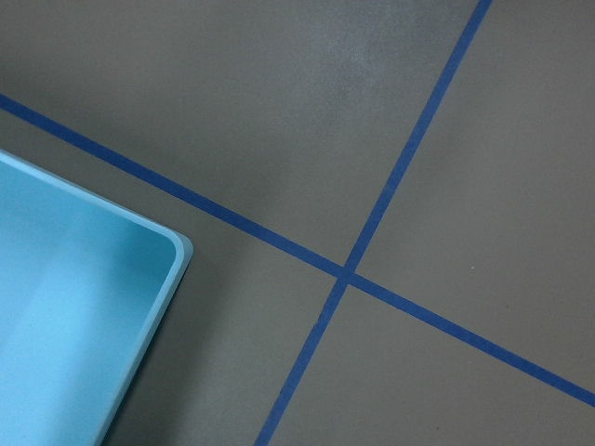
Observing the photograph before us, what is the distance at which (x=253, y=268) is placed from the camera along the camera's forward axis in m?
0.34

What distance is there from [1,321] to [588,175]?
1.611ft

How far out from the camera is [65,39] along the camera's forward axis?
33.4cm

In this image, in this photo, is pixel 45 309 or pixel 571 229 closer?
pixel 45 309

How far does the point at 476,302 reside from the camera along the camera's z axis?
1.170ft

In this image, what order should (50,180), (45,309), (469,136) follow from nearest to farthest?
(50,180) < (45,309) < (469,136)

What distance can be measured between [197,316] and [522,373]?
0.27 meters

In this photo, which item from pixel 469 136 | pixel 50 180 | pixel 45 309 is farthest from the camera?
pixel 469 136

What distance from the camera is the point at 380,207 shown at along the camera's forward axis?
35.1 centimetres

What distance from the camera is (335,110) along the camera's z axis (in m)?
0.35

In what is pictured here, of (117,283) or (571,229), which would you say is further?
(571,229)

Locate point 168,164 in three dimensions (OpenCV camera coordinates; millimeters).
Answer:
(-102, -45, 339)

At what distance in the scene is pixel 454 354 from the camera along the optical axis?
0.35 m

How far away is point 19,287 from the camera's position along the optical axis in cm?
32.8

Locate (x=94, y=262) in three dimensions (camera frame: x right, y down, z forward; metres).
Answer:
(-0.158, 0.032, 0.332)

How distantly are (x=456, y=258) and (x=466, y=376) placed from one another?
98 mm

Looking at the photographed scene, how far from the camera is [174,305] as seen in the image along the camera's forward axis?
340 mm

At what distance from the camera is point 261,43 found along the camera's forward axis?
0.34 metres

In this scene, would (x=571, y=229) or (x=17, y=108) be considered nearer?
(x=17, y=108)

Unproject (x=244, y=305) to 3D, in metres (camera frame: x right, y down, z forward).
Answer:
(-0.042, 0.067, 0.343)

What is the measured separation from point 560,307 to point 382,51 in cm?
26.2

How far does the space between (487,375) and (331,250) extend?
0.552ft

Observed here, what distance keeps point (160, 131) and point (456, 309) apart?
0.28 m
